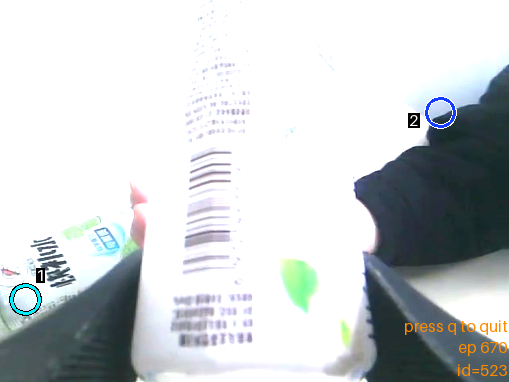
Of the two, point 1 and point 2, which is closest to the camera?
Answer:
That's point 1.
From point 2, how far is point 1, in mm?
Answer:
It comes to 898 millimetres.
